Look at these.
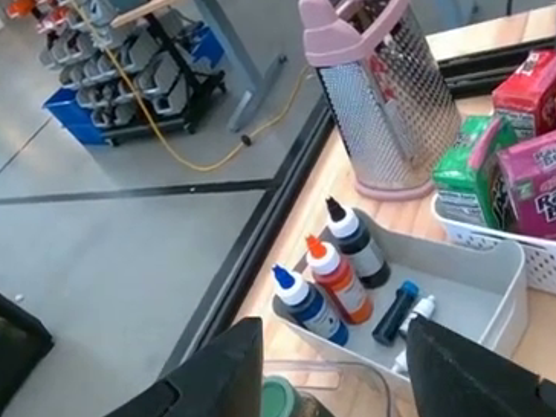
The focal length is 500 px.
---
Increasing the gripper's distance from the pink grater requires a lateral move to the left.
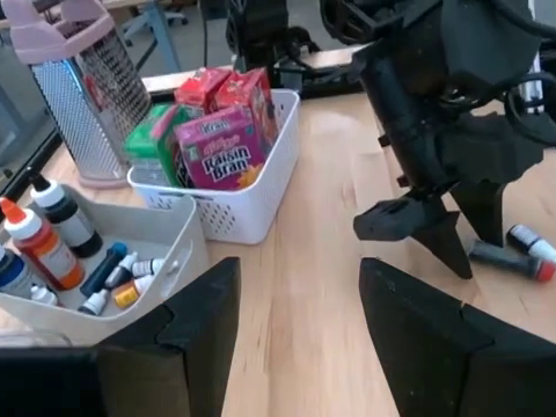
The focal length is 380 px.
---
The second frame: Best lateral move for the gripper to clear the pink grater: right.
